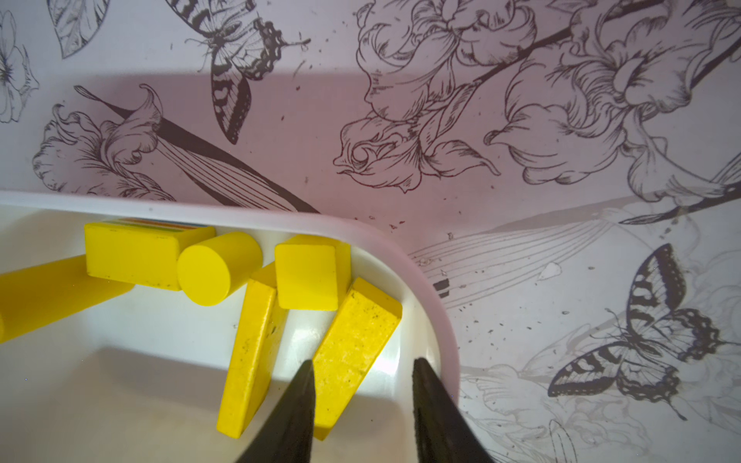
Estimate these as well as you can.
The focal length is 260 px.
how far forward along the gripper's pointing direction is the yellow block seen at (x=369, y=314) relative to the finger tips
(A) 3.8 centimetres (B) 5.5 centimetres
(A)
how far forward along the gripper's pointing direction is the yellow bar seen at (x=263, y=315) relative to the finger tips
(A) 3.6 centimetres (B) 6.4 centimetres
(A)
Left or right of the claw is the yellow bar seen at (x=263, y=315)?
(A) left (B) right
(A)
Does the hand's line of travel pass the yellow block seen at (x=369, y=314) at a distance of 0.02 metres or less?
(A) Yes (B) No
(A)
